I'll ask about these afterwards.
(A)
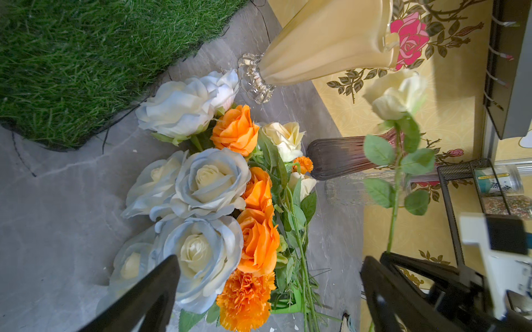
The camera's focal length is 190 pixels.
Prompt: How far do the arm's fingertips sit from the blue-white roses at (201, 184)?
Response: 10.6 cm

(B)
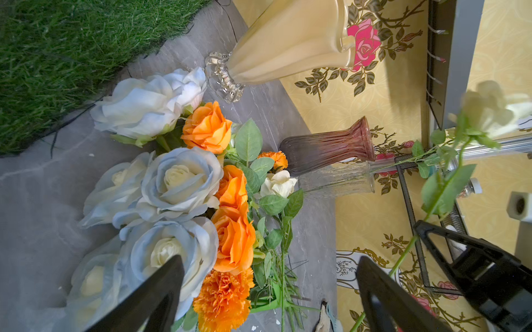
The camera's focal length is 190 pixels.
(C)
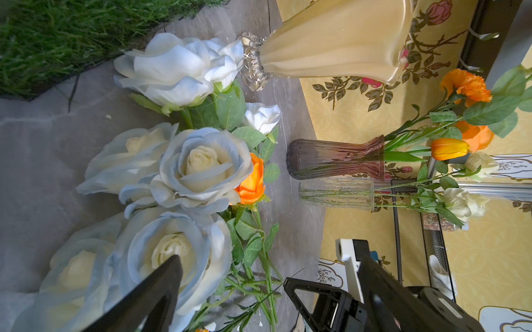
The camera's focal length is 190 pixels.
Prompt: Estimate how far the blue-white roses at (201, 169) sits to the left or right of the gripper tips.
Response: 5.2 cm left

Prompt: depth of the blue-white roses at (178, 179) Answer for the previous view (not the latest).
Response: 17.2 cm

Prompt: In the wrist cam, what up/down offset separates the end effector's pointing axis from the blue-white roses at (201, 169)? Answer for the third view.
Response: 1.5 cm up

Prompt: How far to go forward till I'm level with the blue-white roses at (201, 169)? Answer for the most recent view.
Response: 6.8 cm

